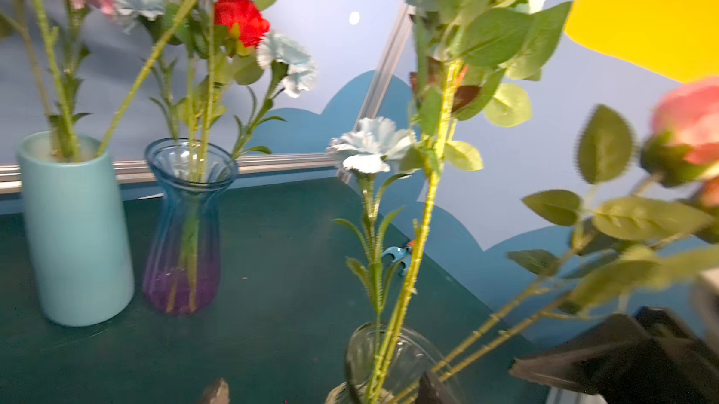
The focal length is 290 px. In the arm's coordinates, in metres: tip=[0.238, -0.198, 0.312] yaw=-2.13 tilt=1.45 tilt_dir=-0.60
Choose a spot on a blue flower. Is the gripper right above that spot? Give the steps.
Blue flower: at (278, 47)
Going straight down, the gripper lands: below the image
Offset right in the image ≈ -0.063 m
Offset up in the image ≈ 0.282 m
Image right, in the arm's axes = (cos(yaw), sin(yaw)) = (cos(-2.13), sin(-2.13)) = (-0.531, -0.848)
Image up, in the arm's axes = (-sin(yaw), cos(yaw)) = (0.848, -0.531)
Move = offset right * image right + offset up * image up = -0.063 * (-0.531, -0.848) + 0.282 * (0.848, -0.531) = (0.273, -0.096) m
Goal = tip + move = (0.238, -0.198) + (0.273, -0.096) = (0.511, -0.294) m
Distance to move = sqrt(0.273^2 + (-0.096)^2) = 0.289 m
Lined up (within 0.02 m)? 0.289 >= 0.02, so no
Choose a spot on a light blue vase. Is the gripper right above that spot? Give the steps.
Light blue vase: at (74, 214)
Going straight down, the gripper lands: below the image
Offset right in the image ≈ -0.205 m
Offset up in the image ≈ 0.177 m
Image right, in the arm's axes = (cos(yaw), sin(yaw)) = (cos(-2.13), sin(-2.13)) = (-0.531, -0.848)
Image up, in the arm's axes = (-sin(yaw), cos(yaw)) = (0.848, -0.531)
Move = offset right * image right + offset up * image up = -0.205 * (-0.531, -0.848) + 0.177 * (0.848, -0.531) = (0.259, 0.080) m
Goal = tip + move = (0.238, -0.198) + (0.259, 0.080) = (0.497, -0.118) m
Distance to move = sqrt(0.259^2 + 0.080^2) = 0.271 m
Lined up (within 0.02 m)? 0.271 >= 0.02, so no
